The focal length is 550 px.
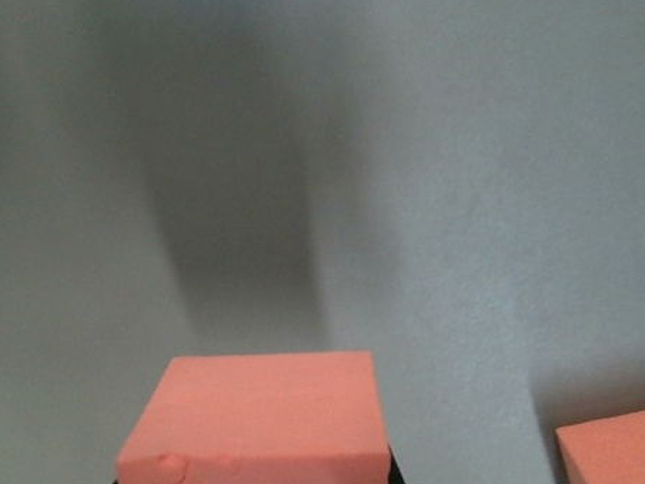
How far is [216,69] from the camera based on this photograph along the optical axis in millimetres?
259

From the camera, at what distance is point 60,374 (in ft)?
0.966

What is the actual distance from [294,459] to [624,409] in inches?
8.63

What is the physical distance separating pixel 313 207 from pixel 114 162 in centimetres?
10.1

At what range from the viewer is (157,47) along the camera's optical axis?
260mm

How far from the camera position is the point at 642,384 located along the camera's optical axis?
0.266 meters

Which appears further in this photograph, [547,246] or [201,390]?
[547,246]

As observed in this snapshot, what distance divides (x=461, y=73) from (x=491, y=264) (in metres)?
0.088

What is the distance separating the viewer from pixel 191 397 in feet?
0.456

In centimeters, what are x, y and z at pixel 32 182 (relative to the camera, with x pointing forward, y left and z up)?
(27.7, 14.9, 3.1)

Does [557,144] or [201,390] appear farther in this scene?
[557,144]

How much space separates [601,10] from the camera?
0.239 meters

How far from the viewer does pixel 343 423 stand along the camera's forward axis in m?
0.127

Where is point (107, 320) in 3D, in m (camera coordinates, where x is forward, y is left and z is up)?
(0.286, 0.113, -0.041)

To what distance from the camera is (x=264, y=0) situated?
252 millimetres

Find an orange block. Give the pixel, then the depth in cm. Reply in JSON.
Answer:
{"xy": [254, 483], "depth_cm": 11.5}

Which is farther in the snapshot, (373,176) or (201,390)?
(373,176)
